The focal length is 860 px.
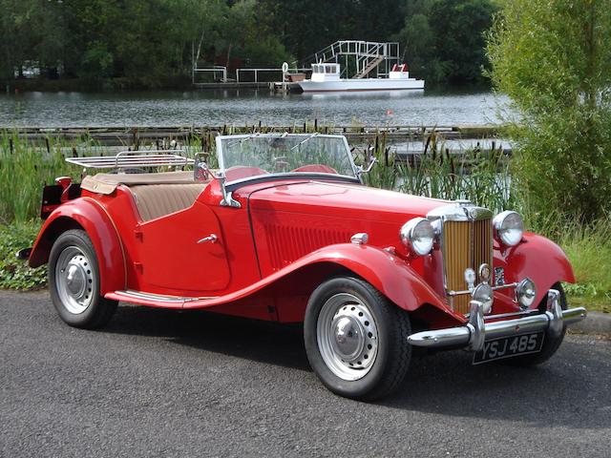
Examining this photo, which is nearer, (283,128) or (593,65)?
(593,65)

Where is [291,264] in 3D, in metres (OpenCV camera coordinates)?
(-0.09, 0.22, 5.39)

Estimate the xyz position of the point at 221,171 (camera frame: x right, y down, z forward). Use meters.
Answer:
(-0.59, -0.40, 6.00)

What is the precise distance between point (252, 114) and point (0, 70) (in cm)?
3712

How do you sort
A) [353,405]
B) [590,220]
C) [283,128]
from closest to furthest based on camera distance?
[353,405] < [590,220] < [283,128]

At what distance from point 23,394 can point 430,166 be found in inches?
250

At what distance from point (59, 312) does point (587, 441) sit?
13.8 ft

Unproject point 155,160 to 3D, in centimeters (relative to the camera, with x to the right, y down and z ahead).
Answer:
(-133, -60, 759)

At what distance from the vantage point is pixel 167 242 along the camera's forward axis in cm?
634

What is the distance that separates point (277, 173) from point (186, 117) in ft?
133

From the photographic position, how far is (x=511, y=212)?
222 inches

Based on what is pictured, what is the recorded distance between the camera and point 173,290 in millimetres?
6363

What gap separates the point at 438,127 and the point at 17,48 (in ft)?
192

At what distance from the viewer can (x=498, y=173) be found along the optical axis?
10.5m

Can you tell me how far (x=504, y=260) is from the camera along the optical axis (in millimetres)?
5512

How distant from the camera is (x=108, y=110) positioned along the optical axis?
2089 inches

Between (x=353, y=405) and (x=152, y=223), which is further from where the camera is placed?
(x=152, y=223)

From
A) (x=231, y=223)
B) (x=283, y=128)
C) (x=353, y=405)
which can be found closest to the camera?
(x=353, y=405)

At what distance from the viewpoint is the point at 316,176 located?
20.8 feet

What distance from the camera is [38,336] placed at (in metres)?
6.44

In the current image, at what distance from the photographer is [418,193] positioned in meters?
10.0

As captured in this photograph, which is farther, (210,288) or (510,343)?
(210,288)

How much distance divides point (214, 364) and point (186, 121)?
37588mm
